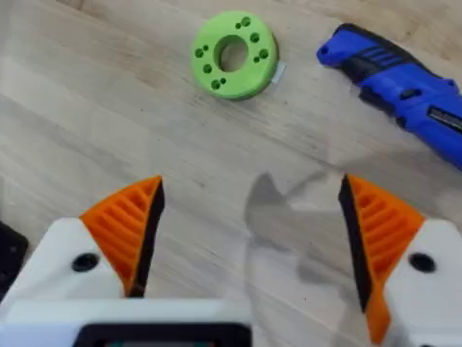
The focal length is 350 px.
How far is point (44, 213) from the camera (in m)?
0.444
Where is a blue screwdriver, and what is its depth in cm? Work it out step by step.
Location: (428, 107)
Endpoints: (417, 136), (455, 84)
Size in pixels = sqrt((455 - 417)^2 + (136 - 84)^2) = 64 px
Real size: about 5.4 cm
Depth = focal length * real size / size in pixels = 350 * 5.4 / 64 = 29.5 cm
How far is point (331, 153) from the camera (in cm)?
35.2
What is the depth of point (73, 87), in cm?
42.9
